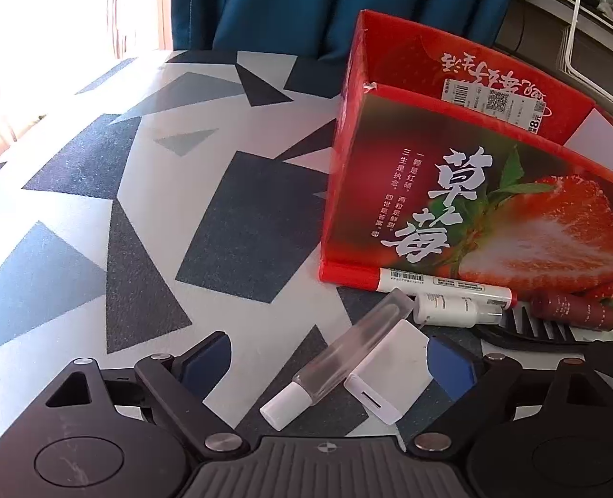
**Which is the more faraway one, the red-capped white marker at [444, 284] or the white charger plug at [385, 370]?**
the red-capped white marker

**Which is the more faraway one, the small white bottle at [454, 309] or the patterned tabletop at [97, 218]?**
the patterned tabletop

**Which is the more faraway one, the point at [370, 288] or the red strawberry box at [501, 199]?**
the point at [370, 288]

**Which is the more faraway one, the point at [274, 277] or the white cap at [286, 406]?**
the point at [274, 277]

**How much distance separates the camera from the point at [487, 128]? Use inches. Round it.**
6 in

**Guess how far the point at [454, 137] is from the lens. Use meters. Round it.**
0.15 m

